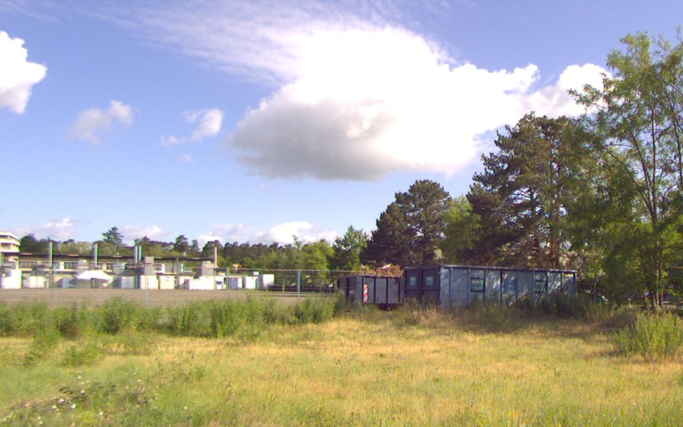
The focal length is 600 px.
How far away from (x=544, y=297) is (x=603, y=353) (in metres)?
8.80

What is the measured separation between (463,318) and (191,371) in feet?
34.0

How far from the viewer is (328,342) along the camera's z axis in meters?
13.3

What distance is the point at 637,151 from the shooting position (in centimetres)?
2072

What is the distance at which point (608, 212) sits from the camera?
19217mm

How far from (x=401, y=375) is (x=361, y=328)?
6.52 metres

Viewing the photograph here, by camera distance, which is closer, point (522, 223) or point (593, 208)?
point (593, 208)

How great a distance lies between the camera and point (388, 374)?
8911mm

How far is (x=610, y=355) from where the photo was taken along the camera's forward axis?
408 inches

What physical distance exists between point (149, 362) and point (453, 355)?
5012mm

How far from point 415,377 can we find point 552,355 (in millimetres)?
3763

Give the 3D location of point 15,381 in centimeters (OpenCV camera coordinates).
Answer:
(-398, 203, 792)

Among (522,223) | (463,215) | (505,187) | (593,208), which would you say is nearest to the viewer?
(593,208)

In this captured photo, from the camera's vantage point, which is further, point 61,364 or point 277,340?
point 277,340

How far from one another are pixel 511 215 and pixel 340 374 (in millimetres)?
51479

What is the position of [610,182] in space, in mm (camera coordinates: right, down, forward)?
(8711, -1019, 18480)

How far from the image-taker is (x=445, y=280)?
20.1m

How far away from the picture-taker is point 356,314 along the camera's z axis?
17157mm

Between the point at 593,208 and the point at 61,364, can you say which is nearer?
the point at 61,364

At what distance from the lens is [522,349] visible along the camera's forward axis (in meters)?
11.5

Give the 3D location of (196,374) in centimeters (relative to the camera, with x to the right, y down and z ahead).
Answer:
(-195, 212, 833)

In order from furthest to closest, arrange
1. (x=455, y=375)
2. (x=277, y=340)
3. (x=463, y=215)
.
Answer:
(x=463, y=215)
(x=277, y=340)
(x=455, y=375)

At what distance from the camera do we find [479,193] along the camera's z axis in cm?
5671
